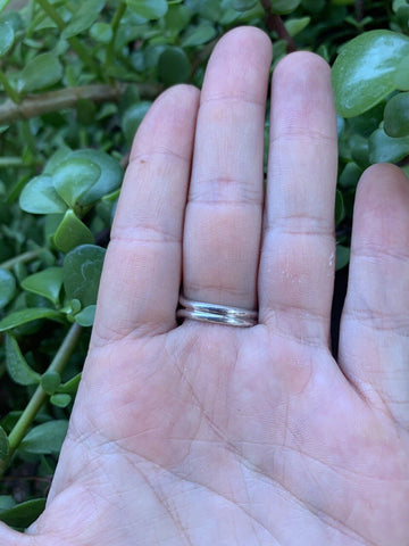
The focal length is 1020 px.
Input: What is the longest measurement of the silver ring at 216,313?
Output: 0.021 m.
